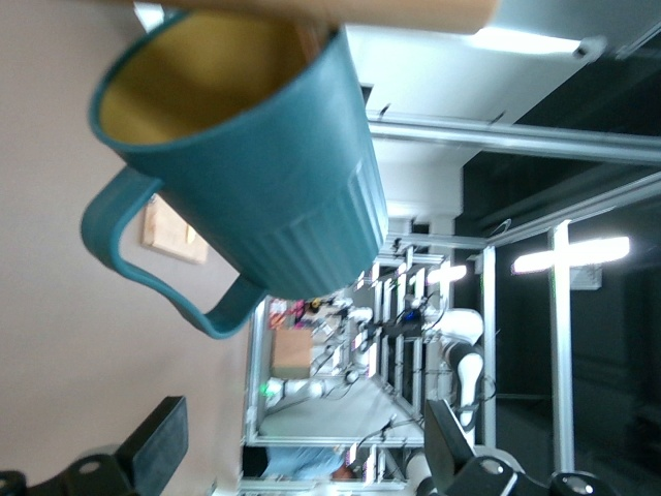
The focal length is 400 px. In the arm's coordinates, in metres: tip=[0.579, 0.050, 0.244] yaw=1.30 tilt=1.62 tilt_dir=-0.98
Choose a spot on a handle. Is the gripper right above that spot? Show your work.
Handle: at (127, 193)
Going straight down, the gripper lands: left of the picture
Error right in the picture ≈ 0.082 m
Error up in the picture ≈ -0.029 m
Picture right, in the arm's axes = (cos(yaw), sin(yaw)) = (cos(1.30), sin(1.30)) = (0.267, 0.964)
Picture up, in the arm's axes = (-sin(yaw), cos(yaw)) = (-0.964, 0.267)
Move = error right × picture right + error up × picture up = 0.082 × (0.267, 0.964) + (-0.029) × (-0.964, 0.267) = (0.050, 0.071) m
Target = tip + move = (0.579, 0.050) + (0.050, 0.071) = (0.629, 0.121) m
Distance to move = √(0.050² + 0.071²) = 0.087 m
Lined up (within 0.02 m)? 0.087 ≥ 0.02, so no
